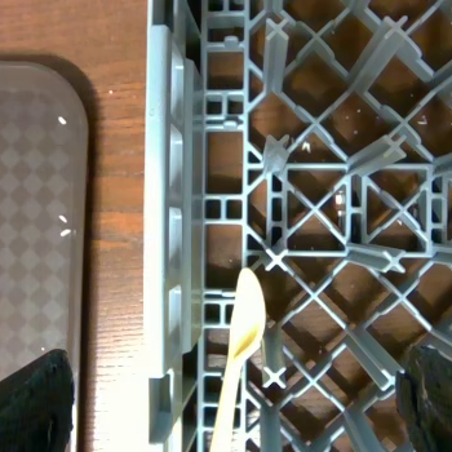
Would you need to slide right to line up with the spoon at (249,302)? Write 1 for yes and 0 for no. 1
What is the projected distance from the fingertips to the spoon at (249,302) along the approach direction (centimeters)? Round it. I'd say 14 centimetres.
